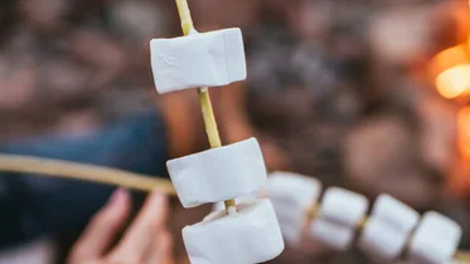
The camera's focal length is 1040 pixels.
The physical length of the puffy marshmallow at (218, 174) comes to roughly 1.5 inches.
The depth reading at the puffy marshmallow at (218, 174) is 16.9 inches.
